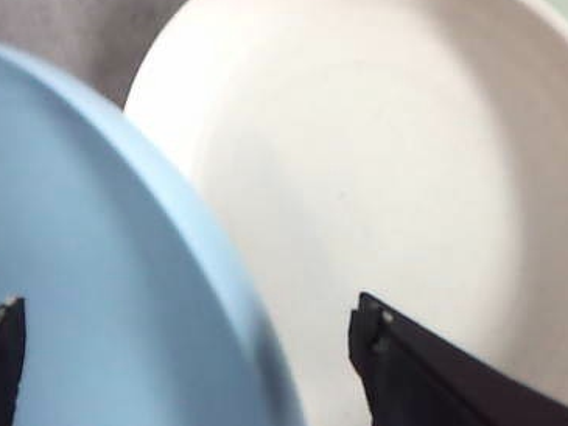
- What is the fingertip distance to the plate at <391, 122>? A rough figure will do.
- 14 centimeters
